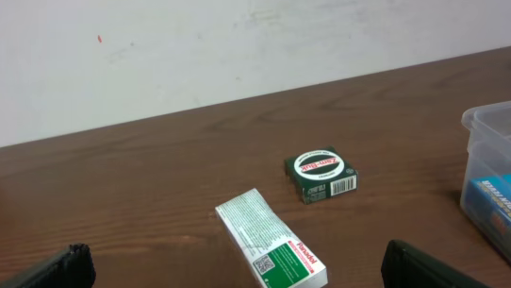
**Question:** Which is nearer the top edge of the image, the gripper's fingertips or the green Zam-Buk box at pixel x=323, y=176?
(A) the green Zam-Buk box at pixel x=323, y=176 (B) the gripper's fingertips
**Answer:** (A) the green Zam-Buk box at pixel x=323, y=176

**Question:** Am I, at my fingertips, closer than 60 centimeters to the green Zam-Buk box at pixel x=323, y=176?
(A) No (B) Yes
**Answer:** (B) Yes

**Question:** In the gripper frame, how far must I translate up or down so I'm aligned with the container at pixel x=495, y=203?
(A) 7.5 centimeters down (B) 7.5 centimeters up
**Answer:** (A) 7.5 centimeters down

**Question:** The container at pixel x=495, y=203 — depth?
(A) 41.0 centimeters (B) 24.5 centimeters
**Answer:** (B) 24.5 centimeters

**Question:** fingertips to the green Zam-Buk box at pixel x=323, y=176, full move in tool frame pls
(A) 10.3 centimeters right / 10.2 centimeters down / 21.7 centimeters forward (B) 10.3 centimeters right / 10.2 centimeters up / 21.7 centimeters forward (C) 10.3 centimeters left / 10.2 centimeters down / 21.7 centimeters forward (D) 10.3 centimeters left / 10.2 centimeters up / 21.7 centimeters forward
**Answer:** (A) 10.3 centimeters right / 10.2 centimeters down / 21.7 centimeters forward

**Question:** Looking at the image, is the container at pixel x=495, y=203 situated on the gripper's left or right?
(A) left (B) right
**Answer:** (B) right

